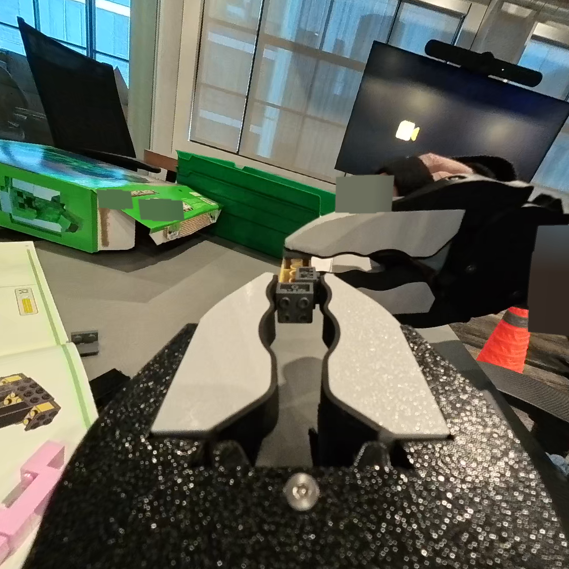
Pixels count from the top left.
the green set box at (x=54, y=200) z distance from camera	33.4 cm
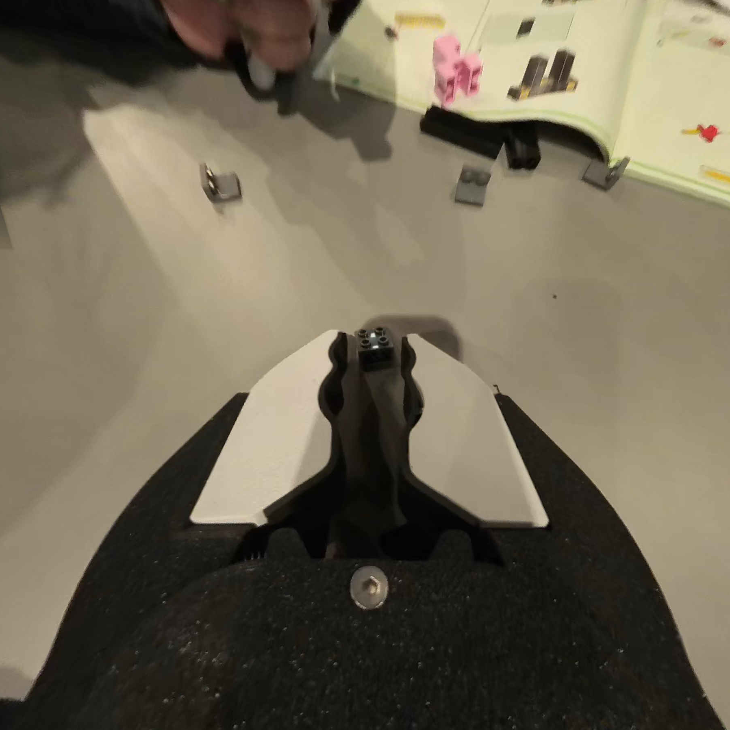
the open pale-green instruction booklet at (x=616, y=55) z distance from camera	19.5 cm
